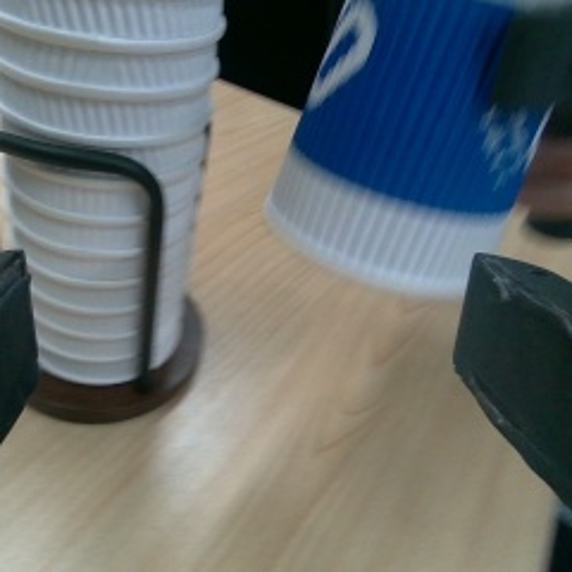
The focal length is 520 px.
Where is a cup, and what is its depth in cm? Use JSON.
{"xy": [408, 156], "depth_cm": 13.4}
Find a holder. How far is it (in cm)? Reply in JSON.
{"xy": [72, 401], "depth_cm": 23.0}
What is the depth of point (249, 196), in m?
0.408
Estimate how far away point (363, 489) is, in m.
0.231
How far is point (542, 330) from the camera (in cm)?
7.8
